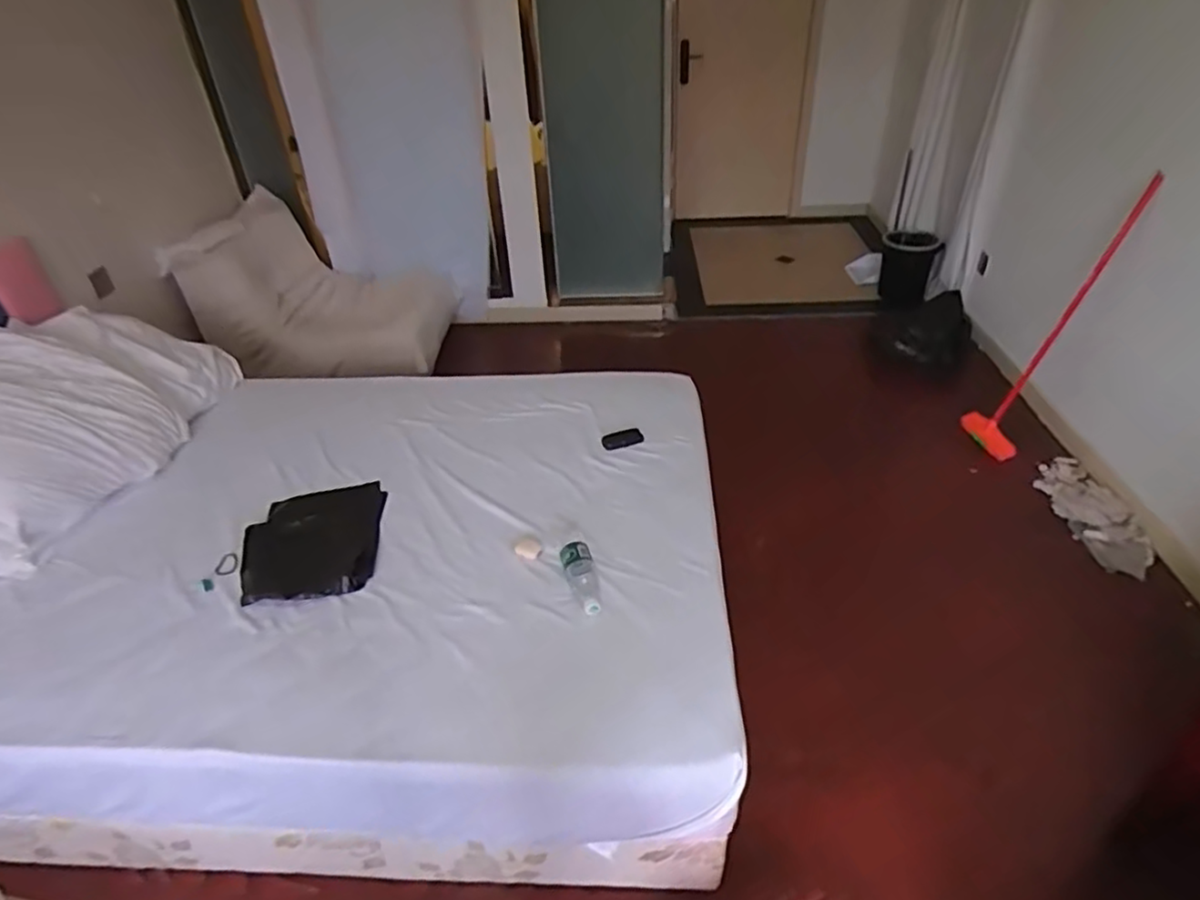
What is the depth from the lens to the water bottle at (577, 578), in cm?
139.5
